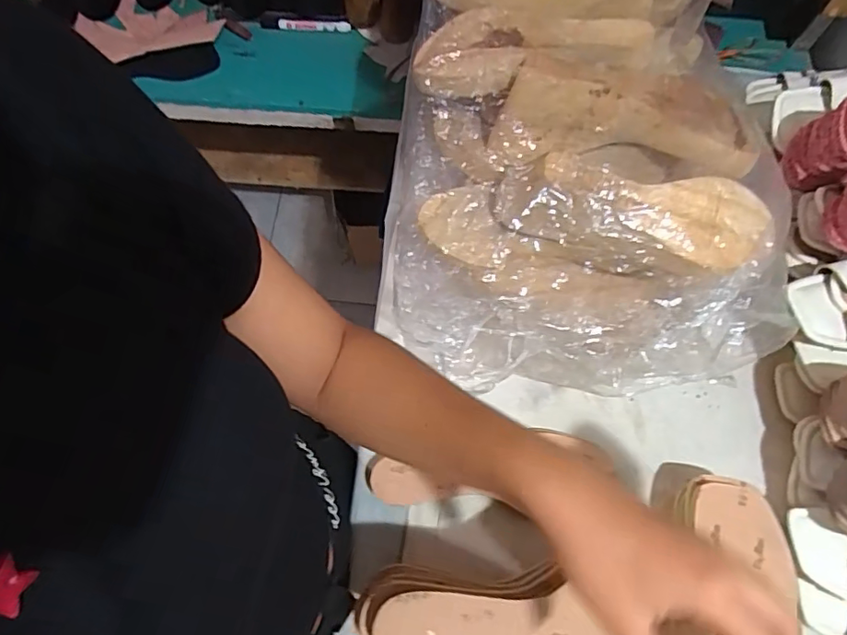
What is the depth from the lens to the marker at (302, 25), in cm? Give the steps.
Edge pixels: (262, 23), (352, 27)
Real size across the view ~ 15.1 cm
Size in pixels = sqrt((352 - 262)**2 + (27 - 23)**2) = 90 px
Focal length ~ 540 px
Depth = focal length * real size / size in pixels = 540 * 15.1 / 90 = 90.6 cm
